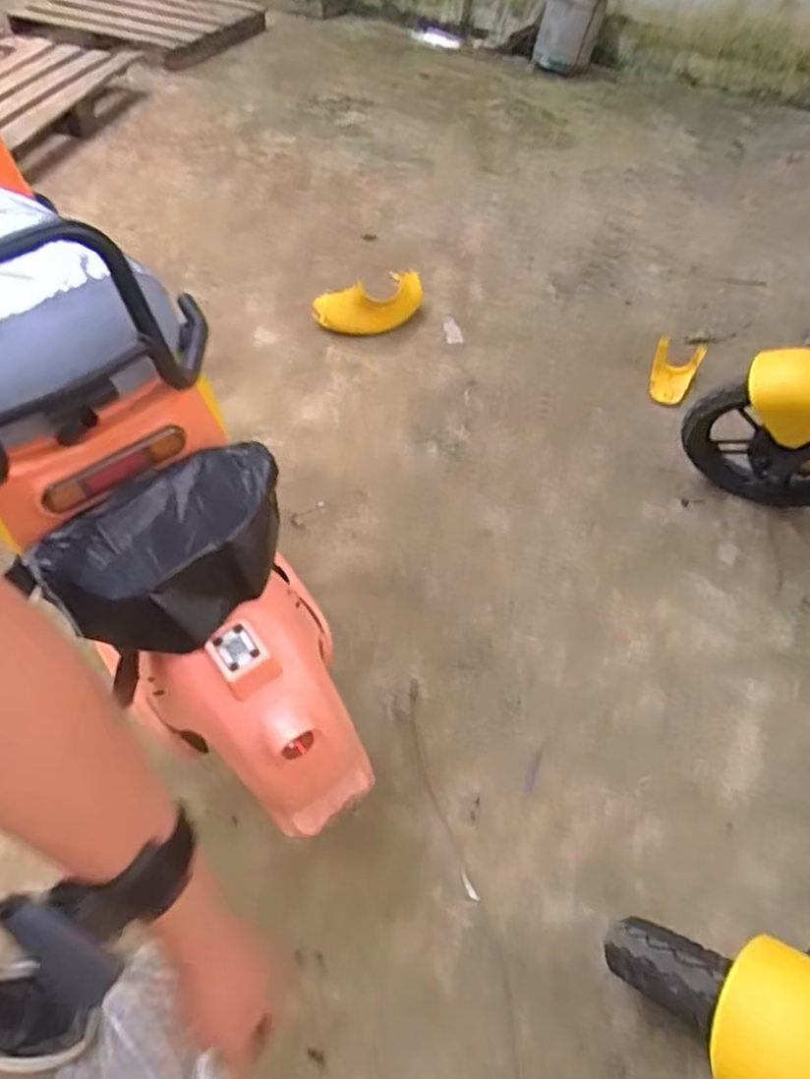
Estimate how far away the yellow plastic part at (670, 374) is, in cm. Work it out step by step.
Edge pixels: (670, 339), (653, 402)
Physical size ≈ 16.6 cm
Size in the image = √((670 - 653)² + (402 - 339)²) = 65 px
Focal length ≈ 680 px
Distance = focal length × physical size / size in the image = 680 × 16.6 / 65 = 173.7 cm
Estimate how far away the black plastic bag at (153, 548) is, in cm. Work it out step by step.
Edge pixels: (52, 604), (274, 459)
Physical size ≈ 28.0 cm
Size in the image = √((274 - 52)² + (604 - 459)²) = 265 px
Distance = focal length × physical size / size in the image = 680 × 28.0 / 265 = 71.8 cm
